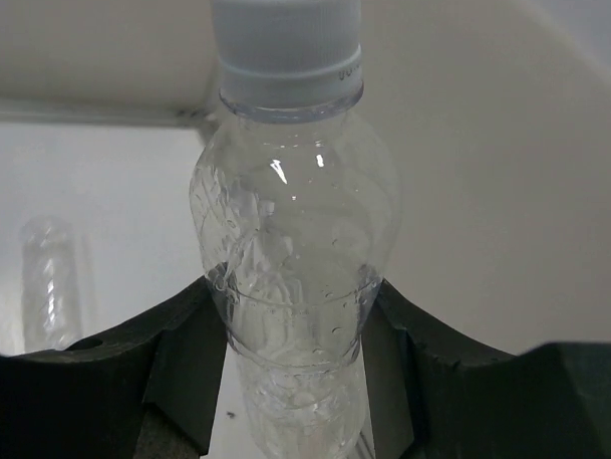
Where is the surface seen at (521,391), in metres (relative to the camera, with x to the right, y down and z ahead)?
(0.022, 0.016, 0.039)

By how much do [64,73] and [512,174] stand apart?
2.558 feet

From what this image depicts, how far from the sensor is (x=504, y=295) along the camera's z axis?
43.2 centimetres

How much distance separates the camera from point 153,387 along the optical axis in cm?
7.2

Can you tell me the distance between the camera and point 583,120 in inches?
13.95

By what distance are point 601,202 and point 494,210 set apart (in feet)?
0.328

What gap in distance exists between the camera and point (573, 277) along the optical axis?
0.376 m

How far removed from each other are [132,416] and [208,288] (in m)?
0.055

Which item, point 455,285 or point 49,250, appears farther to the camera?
point 49,250

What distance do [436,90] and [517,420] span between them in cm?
48.6

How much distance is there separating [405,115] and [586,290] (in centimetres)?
28.5

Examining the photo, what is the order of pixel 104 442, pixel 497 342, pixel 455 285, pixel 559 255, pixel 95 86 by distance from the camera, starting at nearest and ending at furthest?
pixel 104 442
pixel 559 255
pixel 497 342
pixel 455 285
pixel 95 86

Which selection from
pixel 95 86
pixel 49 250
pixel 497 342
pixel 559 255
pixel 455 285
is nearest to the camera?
pixel 559 255

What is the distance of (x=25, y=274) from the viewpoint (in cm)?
54.6

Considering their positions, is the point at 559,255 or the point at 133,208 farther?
the point at 133,208

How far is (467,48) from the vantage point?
0.431 metres

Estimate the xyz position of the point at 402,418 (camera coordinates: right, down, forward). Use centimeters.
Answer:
(1.8, 3.5, 7.4)

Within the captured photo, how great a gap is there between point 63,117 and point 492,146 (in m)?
0.744

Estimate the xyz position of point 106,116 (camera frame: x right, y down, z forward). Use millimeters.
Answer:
(-406, -232, 800)

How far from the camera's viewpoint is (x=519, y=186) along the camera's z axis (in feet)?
1.331

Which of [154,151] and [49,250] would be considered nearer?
[49,250]

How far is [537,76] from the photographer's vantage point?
37.9 centimetres

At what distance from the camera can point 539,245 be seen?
39.7 cm
